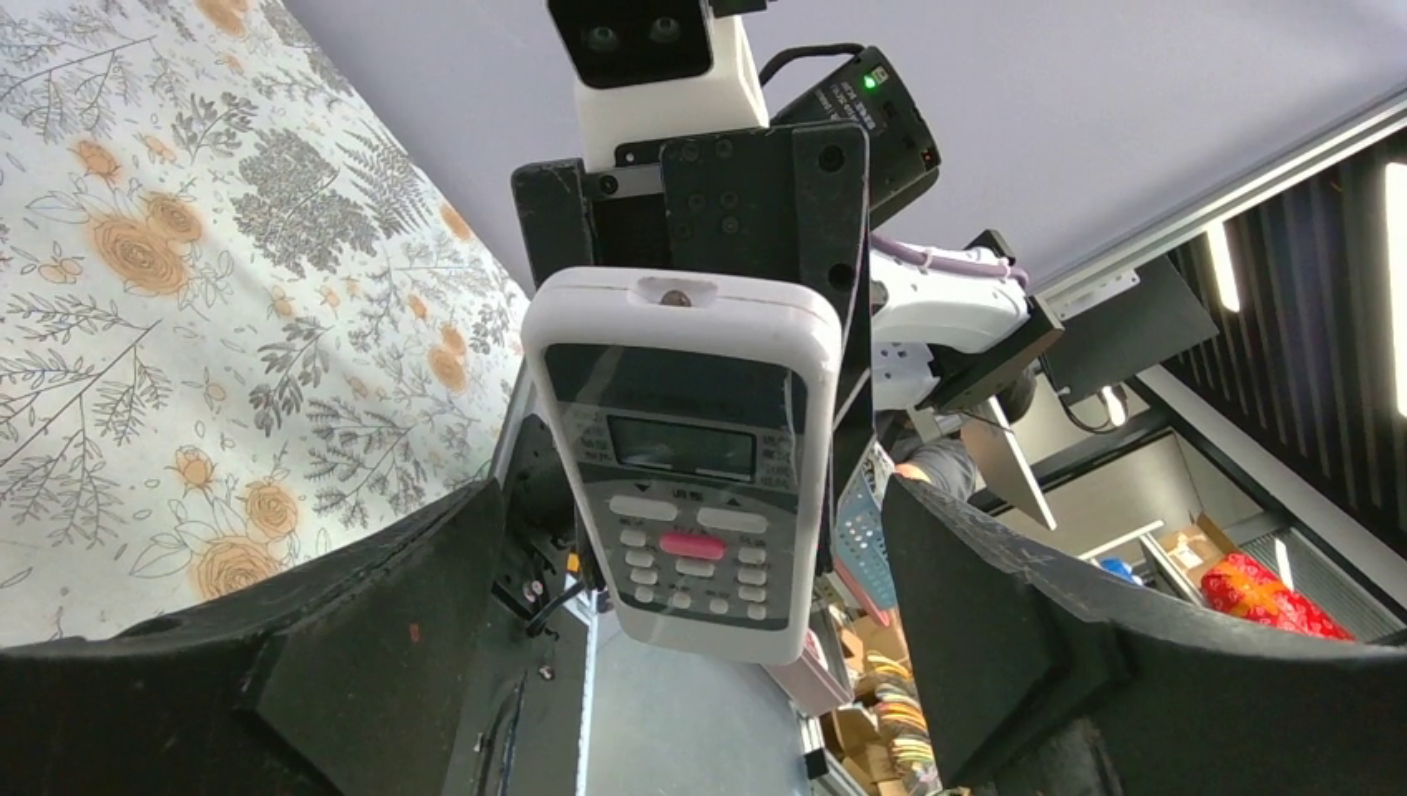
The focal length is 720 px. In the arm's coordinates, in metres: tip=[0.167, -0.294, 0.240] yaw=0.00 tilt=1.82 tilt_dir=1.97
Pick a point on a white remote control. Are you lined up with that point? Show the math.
White remote control: pixel (681, 360)
Spot straight below the gripper: (637, 528)
Offset right in the picture ≈ -0.033 m, ignoring height (the point only appears right of the landing spot because of the viewpoint)
Offset up in the picture ≈ -0.024 m, ignoring height (the point only appears above the landing spot because of the viewpoint)
Picture right, in the arm's axes = (cos(yaw), sin(yaw)) = (cos(0.00), sin(0.00)) = (1.000, 0.000)
Picture up, in the arm's axes = (-sin(yaw), cos(yaw)) = (0.000, 1.000)
Move = offset right × picture right + offset up × picture up = -0.033 × (1.000, 0.000) + (-0.024) × (0.000, 1.000) = (-0.033, -0.024) m
New position = tip + move = (0.167, -0.294) + (-0.033, -0.024) = (0.134, -0.318) m
Distance to move = √((-0.033)² + (-0.024)²) = 0.041 m
Lined up (within 0.02 m)? 0.041 ≥ 0.02, so no
